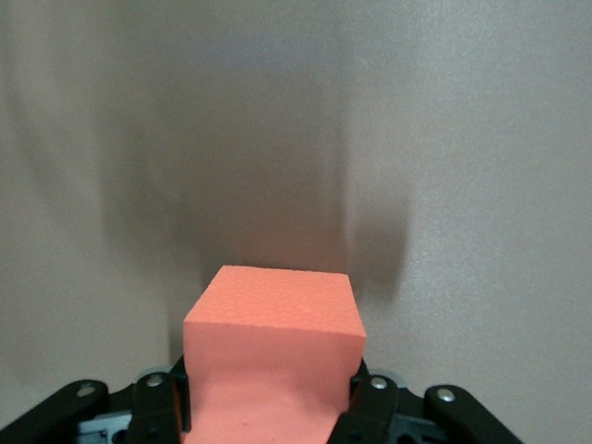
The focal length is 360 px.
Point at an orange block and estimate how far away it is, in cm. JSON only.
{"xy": [274, 338], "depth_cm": 11.4}
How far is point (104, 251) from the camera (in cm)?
18.3
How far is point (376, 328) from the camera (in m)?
0.17
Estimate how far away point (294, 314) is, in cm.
12.3
